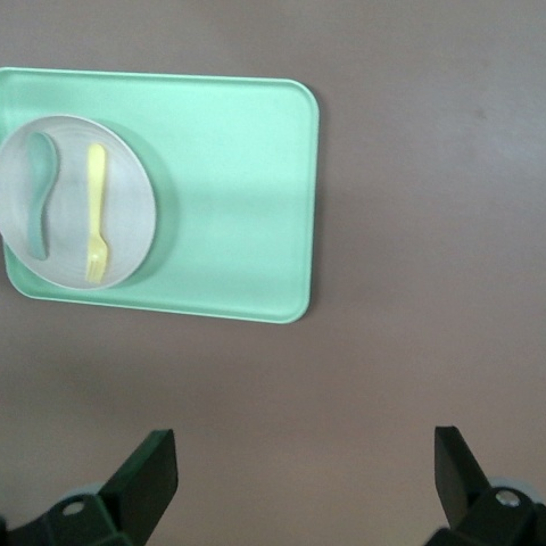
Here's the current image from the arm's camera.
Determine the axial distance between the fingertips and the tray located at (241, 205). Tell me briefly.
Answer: About 34.4cm.
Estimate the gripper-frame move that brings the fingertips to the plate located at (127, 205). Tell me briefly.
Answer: Go 22.5cm left, 10.0cm up and 36.0cm forward.
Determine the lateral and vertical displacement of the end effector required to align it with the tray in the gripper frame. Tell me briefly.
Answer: Move 9.0cm left and 9.9cm up.
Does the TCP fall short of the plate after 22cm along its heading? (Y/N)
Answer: Y
